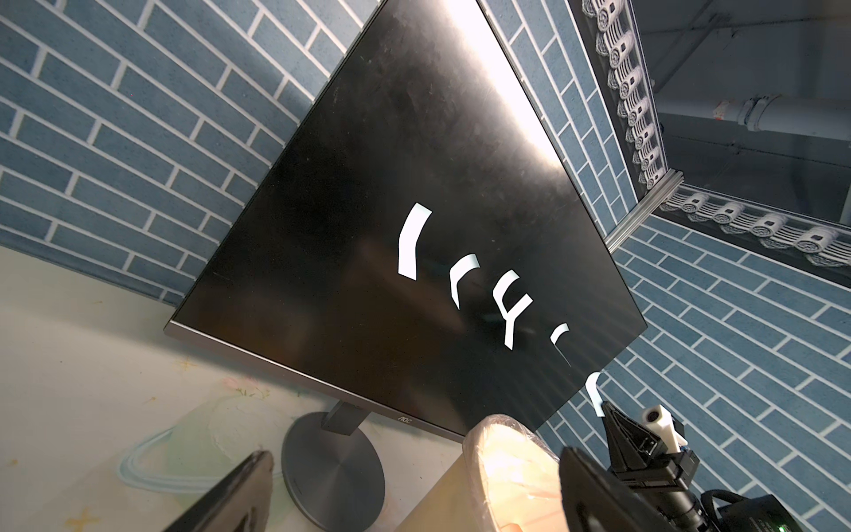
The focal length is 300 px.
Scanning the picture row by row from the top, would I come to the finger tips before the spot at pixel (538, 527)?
Yes.

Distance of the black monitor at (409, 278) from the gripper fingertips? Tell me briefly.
It measures 9.1 inches.

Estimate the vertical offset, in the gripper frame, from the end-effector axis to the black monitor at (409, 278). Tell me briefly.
The gripper should go 2.1 inches down.

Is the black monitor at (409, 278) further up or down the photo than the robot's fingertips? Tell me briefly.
The black monitor at (409, 278) is further up in the photo.

